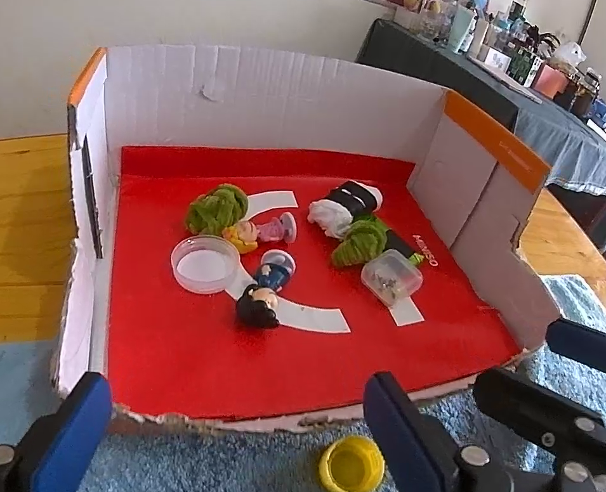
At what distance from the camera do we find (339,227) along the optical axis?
27.4cm

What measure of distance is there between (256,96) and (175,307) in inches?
6.44

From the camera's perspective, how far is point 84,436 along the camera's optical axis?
0.077 metres

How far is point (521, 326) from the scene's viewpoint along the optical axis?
236 mm

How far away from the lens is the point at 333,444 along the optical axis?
0.163 m

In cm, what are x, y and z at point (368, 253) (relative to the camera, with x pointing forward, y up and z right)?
(25.1, -0.5, 4.3)

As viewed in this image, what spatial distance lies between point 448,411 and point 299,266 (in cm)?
13.2

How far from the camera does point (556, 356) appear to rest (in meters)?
0.259

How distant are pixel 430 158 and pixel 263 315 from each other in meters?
0.230

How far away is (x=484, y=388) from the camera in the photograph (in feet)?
0.406

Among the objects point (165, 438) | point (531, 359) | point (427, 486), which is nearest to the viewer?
point (427, 486)

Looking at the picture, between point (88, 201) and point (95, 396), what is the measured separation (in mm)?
139

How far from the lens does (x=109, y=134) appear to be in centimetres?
24.7

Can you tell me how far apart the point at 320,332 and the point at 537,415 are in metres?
0.133

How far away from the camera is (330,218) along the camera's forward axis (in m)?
0.274

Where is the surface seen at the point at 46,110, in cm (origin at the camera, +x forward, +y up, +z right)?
(99.1, 45.9, -79.6)

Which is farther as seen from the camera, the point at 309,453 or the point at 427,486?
the point at 309,453

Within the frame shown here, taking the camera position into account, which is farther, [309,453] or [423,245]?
[423,245]

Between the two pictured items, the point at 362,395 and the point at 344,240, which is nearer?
the point at 362,395

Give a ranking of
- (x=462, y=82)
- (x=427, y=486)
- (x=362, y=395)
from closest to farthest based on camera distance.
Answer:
(x=427, y=486) < (x=362, y=395) < (x=462, y=82)

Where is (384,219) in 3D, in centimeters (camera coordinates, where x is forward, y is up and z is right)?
(31.6, 2.2, 6.7)

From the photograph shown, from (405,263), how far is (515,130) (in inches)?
28.84

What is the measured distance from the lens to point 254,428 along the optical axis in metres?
0.129
